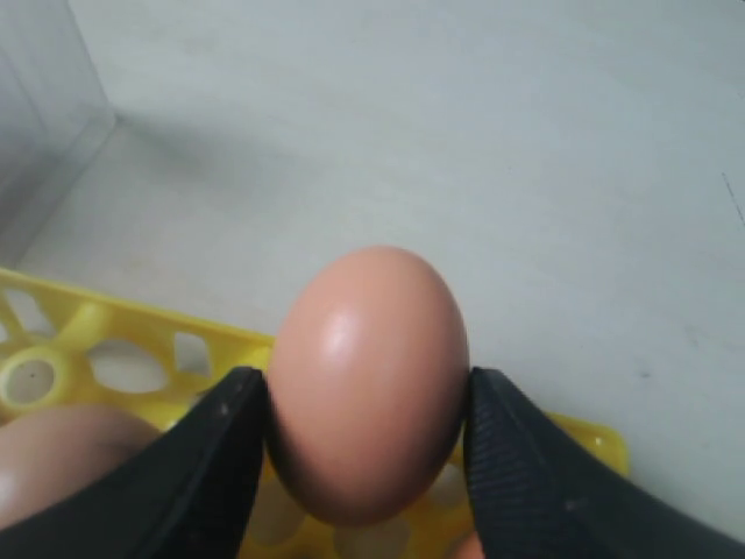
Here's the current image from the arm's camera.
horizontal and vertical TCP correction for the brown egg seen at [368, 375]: left 0 millimetres, up 16 millimetres
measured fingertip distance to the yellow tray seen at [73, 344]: 76 millimetres
